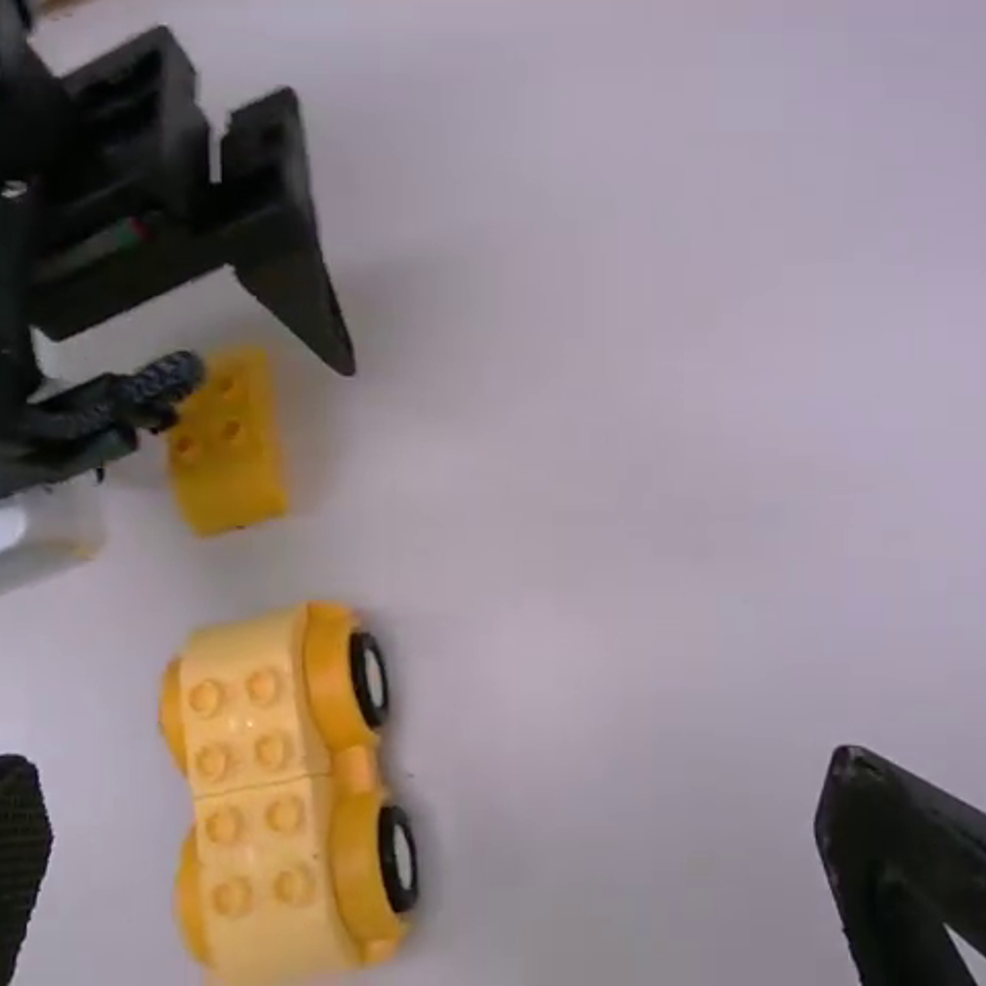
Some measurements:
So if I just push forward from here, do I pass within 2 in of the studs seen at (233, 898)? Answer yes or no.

no

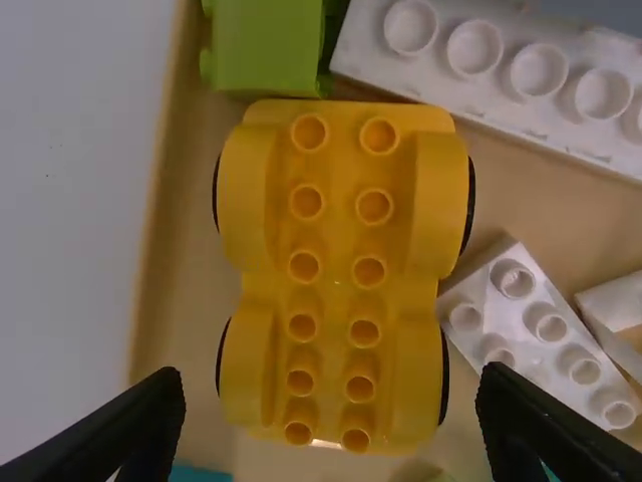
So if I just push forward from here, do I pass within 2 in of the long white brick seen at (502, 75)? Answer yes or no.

no

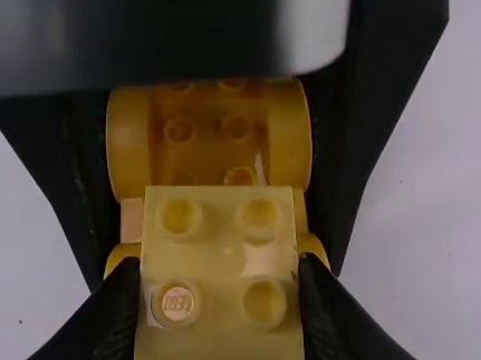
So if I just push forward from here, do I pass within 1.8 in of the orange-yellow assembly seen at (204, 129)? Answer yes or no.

yes

